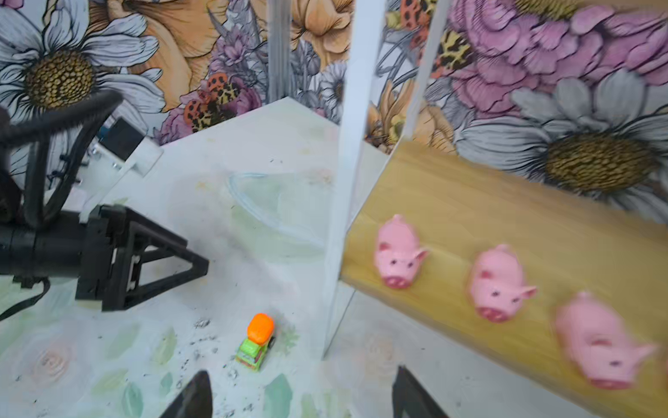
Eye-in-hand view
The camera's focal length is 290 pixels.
What's the 3D distance the point at 185,100 to the loose truck at 257,341? I need it in centimeters. Tell me briefly.
~52.8 cm
The point at 305,352 or the point at 544,286, farther from camera? Tell me briefly.
The point at 305,352, I'd say.
From the camera, how far is the loose truck at 257,341? I need it in centimeters. Tell me briefly.
Roughly 29.2 cm.
